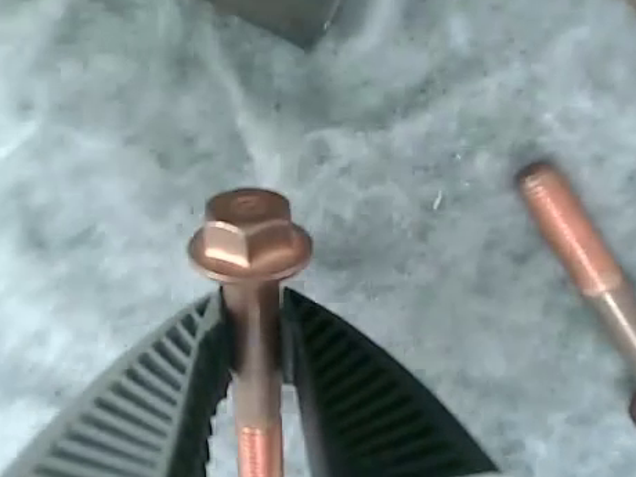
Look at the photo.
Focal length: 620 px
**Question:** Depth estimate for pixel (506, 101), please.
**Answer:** I'd say 0.127 m.

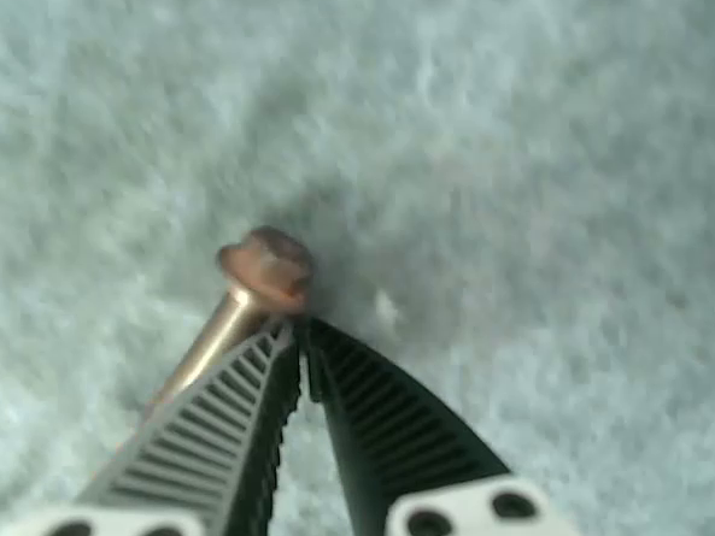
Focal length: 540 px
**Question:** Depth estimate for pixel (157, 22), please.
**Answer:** I'd say 0.109 m.

